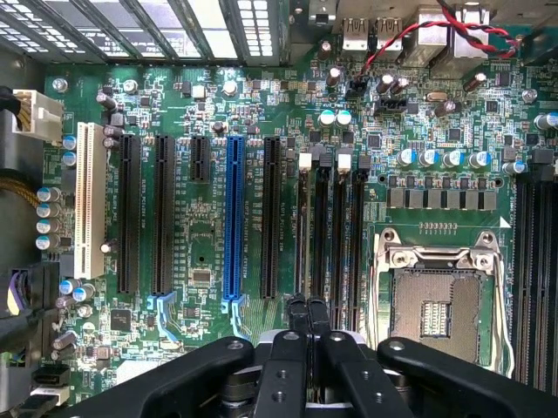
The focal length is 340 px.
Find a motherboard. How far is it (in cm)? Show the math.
Location: (225, 192)
Edges: (41, 235), (515, 208)
Size in the image = √((515 - 41)² + (235 - 208)²) = 475 px
True size ≈ 27.4 cm
Distance from the camera = focal length · true size / size in the image = 340 · 27.4 / 475 = 19.6 cm
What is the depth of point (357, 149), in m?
0.20
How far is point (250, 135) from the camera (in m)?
0.20
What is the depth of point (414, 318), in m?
0.20
